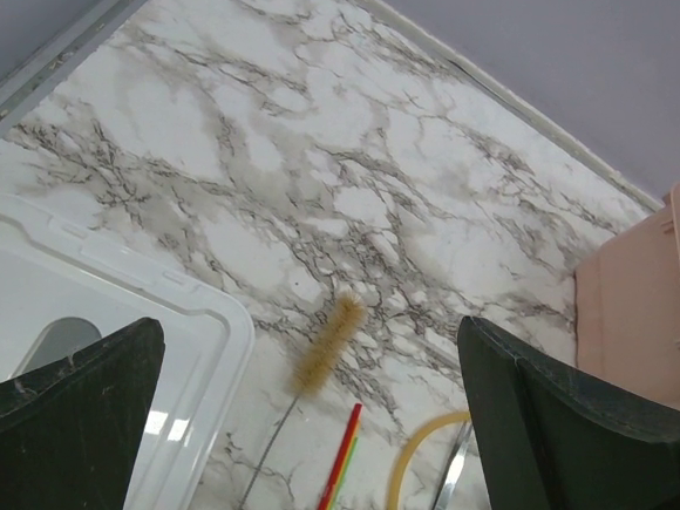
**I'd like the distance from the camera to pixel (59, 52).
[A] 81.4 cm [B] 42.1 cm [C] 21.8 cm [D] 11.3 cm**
[B] 42.1 cm

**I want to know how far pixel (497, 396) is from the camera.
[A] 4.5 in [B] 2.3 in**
[A] 4.5 in

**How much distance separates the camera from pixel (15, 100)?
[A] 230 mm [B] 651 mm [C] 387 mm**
[C] 387 mm

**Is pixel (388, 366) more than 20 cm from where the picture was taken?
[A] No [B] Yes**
[B] Yes

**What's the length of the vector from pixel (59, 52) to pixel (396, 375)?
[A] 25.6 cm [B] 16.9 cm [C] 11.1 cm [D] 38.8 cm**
[D] 38.8 cm

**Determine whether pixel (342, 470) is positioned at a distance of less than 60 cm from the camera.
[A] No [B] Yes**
[B] Yes

